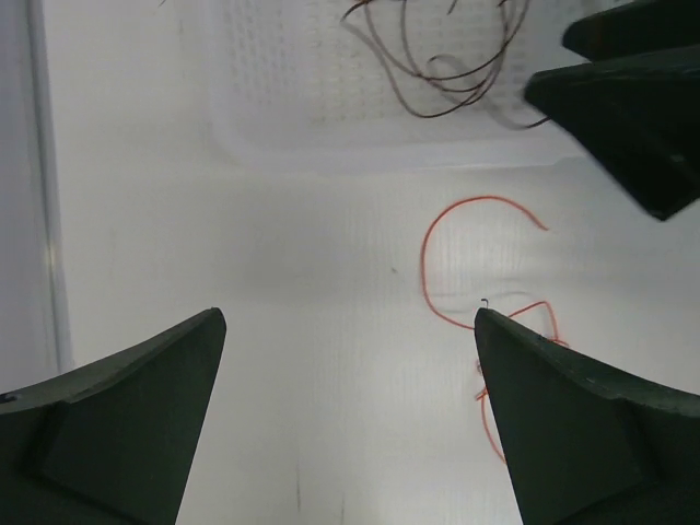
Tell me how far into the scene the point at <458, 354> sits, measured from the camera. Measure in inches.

approximately 14.4 inches

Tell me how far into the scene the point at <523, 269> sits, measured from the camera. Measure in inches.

approximately 13.8 inches

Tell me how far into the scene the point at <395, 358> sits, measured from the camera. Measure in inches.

approximately 14.5 inches

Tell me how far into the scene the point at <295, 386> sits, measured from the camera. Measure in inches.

approximately 14.9 inches

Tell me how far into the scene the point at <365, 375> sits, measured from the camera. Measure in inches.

approximately 14.7 inches

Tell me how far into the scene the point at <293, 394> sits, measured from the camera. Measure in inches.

approximately 14.9 inches

